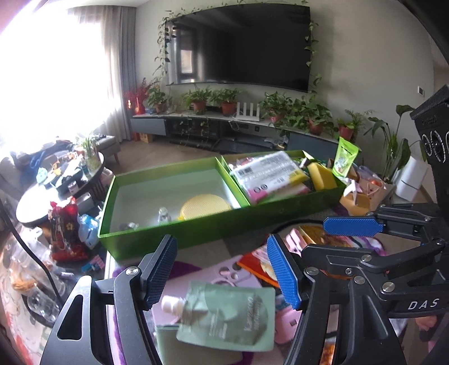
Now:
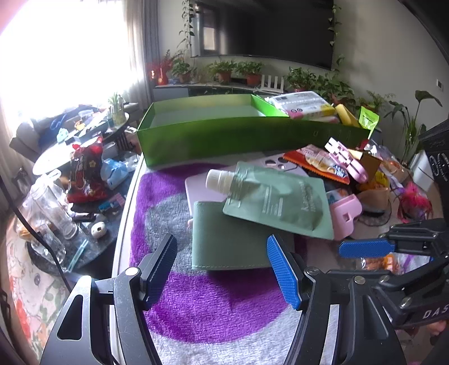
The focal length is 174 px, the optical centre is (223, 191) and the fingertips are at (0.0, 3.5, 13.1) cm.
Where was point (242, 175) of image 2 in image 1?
[193, 300]
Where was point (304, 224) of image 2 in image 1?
[245, 342]
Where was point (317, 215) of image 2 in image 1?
[259, 331]
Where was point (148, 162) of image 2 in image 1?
[115, 254]
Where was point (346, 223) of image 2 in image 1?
[291, 328]
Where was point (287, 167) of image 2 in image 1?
[241, 276]
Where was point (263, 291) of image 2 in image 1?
out of view
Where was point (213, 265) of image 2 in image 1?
out of view
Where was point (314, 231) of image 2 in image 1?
[254, 346]
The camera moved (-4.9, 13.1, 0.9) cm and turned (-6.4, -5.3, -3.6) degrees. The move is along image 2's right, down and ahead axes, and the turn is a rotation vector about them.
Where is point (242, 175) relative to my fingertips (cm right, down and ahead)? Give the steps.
Same point in image 1: (193, 300)
Lens distortion: too large to triangulate
Estimated depth ~ 20.0 cm
Right of the camera = (x - centre x) * depth / focal length = (242 - 223) * 20.0 / 174 = 2.2 cm
Down from the camera = (y - centre y) * depth / focal length = (175 - 191) * 20.0 / 174 = -1.8 cm
Offset = (right, down, depth) - fingertips = (2.2, -1.8, 20.0) - (0.0, 3.5, 13.1) = (2.2, -5.3, 6.9) cm
Between the fingers? no
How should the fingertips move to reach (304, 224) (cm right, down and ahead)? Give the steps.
Same point in image 1: (245, 342)
Lens distortion: too large to triangulate
Estimated depth ~ 15.4 cm
Right of the camera ~ 7.9 cm
Down from the camera ~ 3.2 cm
Offset = (right, down, depth) - fingertips = (7.9, 3.2, 15.4) - (0.0, 3.5, 13.1) = (7.9, -0.3, 2.3) cm
Between the fingers? no
